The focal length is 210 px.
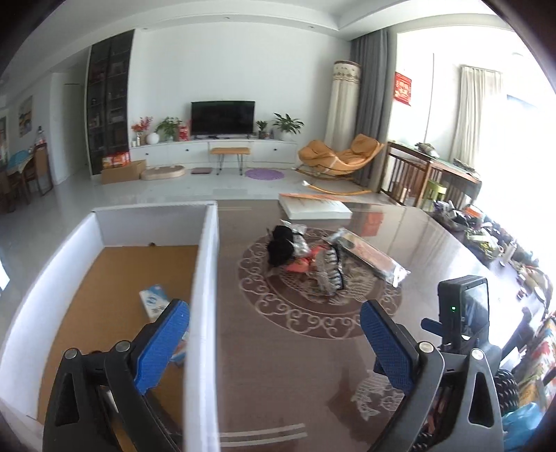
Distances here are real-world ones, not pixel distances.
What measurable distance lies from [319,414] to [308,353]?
3.89 inches

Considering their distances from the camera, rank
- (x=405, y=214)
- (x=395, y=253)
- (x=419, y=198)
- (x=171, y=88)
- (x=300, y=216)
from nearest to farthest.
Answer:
(x=395, y=253) → (x=300, y=216) → (x=405, y=214) → (x=419, y=198) → (x=171, y=88)

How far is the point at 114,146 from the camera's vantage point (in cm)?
239.1

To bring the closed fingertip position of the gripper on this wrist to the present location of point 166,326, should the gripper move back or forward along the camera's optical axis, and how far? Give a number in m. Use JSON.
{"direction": "back", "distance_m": 0.046}

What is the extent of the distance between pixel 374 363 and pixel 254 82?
3.314m

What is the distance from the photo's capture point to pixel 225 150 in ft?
8.381

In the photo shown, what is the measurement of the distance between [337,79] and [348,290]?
10.480ft

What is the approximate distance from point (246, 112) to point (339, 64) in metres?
1.575

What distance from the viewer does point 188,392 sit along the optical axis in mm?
130

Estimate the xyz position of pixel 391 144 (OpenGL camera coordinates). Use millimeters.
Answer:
(1508, 1225, -2225)

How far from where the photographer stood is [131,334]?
0.256 meters

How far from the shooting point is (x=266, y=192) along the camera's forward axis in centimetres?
224.6

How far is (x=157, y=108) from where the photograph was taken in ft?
7.773

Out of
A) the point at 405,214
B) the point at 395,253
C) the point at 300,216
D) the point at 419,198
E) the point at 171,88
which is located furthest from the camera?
the point at 171,88

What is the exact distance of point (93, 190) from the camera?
2164 mm

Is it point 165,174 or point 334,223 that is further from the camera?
point 165,174

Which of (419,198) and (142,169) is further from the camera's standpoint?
(142,169)

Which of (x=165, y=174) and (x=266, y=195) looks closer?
(x=266, y=195)

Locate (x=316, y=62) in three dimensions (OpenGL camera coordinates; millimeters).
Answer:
(663, 2688, -2336)

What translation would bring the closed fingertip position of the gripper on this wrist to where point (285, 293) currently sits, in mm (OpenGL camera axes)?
(24, -62, -253)

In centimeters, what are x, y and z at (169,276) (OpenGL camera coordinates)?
(-19.7, -6.9, -37.1)

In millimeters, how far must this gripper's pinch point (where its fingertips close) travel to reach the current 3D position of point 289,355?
201

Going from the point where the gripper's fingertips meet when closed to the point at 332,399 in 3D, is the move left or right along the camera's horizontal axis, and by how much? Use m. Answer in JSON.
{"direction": "right", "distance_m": 0.080}

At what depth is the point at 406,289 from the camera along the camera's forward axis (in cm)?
40.5

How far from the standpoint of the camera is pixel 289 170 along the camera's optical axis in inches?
117.25

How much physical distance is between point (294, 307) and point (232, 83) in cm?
318.0

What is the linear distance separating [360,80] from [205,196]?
269.4cm
